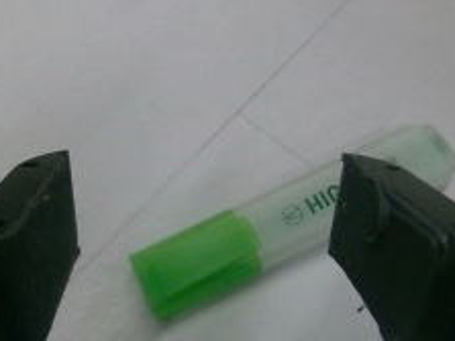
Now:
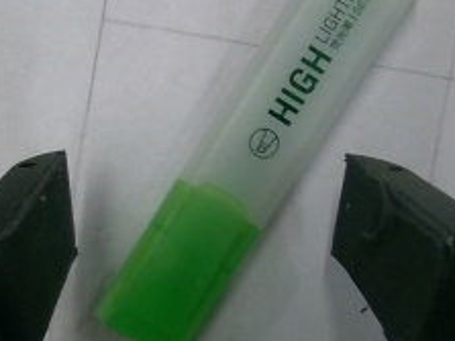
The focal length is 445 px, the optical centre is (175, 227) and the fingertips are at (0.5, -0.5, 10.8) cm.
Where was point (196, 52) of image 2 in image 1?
[281, 156]
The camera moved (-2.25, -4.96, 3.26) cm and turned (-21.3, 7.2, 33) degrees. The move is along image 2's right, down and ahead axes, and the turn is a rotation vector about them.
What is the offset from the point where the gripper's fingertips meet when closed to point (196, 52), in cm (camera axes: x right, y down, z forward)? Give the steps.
Same point in image 1: (281, 156)
Lens distortion: small
With the camera's turn undone = (281, 156) rotated by (21.3, -7.2, -33) degrees = (123, -61)
Disparity in y = -61 − 52 = -113 px
Pixels from centre = -61 − 227 = -288 px
Depth = (focal length × move down − pixels from centre × move ahead) ÷ disparity = (445 × (-4.96) − (-288) × 3.26) ÷ (-113) = (-2207.2 − (-938.88)) ÷ (-113) = -1268.32 ÷ (-113) = 11.2 cm
Right of the camera = (x − centre x) × depth ÷ focal length = (196 − 175) × 11.2 ÷ 445 = 0.5 cm
Down from the camera = (y − centre y) × depth ÷ focal length = (52 − 227) × 11.2 ÷ 445 = -4.4 cm
Offset = (right, down, depth) − fingertips = (0.5, -4.4, 11.2) − (0.5, -0.5, 10.8) = (0.0, -3.9, 0.4) cm
If I closed now, would that point be between the fingertips? no
